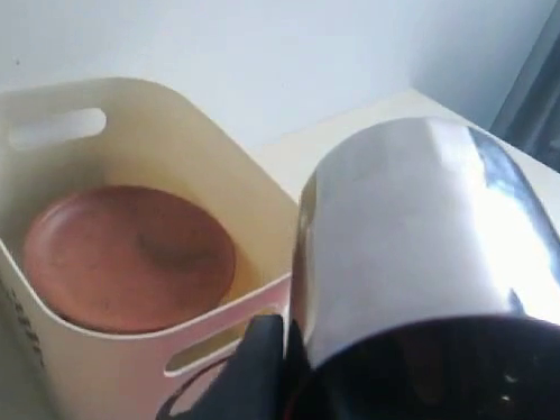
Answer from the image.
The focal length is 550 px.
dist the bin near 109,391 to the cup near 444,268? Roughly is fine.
27 centimeters

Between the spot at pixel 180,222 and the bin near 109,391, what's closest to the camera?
the bin near 109,391

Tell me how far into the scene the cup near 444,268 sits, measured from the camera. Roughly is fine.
8 centimeters

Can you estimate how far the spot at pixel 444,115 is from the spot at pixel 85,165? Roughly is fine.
57 centimeters

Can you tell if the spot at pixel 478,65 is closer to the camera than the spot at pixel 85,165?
nope

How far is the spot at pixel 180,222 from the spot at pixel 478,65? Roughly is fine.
81 centimeters

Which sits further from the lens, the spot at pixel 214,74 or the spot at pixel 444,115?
the spot at pixel 444,115

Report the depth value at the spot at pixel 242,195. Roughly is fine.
44 centimeters

